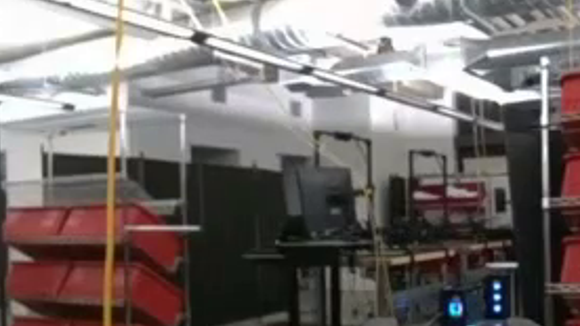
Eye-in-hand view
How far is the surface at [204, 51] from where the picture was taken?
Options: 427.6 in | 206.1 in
206.1 in
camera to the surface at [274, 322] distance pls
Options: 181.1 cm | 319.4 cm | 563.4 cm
563.4 cm
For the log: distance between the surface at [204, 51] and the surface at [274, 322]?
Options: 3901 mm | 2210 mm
2210 mm
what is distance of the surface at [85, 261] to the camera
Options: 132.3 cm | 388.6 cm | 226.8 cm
388.6 cm
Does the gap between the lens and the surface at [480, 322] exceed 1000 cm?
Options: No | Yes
No
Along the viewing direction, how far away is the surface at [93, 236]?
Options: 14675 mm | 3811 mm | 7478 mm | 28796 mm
3811 mm
